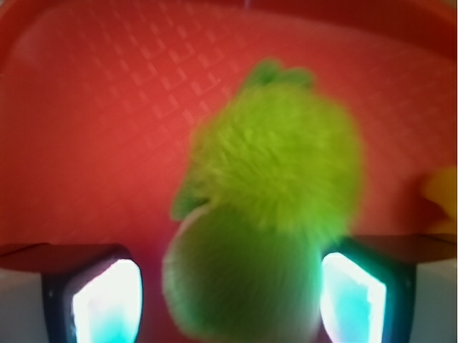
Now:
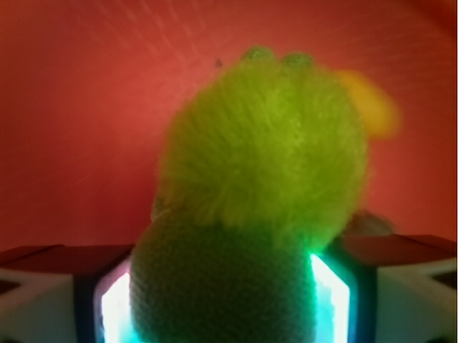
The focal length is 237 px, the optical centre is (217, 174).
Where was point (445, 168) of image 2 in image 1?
out of view
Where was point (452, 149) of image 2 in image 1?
out of view
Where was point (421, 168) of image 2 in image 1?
out of view
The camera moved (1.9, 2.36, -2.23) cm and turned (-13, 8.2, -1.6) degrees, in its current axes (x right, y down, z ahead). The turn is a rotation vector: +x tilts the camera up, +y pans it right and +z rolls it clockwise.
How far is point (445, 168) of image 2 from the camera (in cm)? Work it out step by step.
Same point in image 1: out of view, so can't triangulate
Estimated depth: about 12.3 cm
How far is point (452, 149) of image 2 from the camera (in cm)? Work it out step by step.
Same point in image 1: out of view, so can't triangulate
Estimated depth: about 12.3 cm
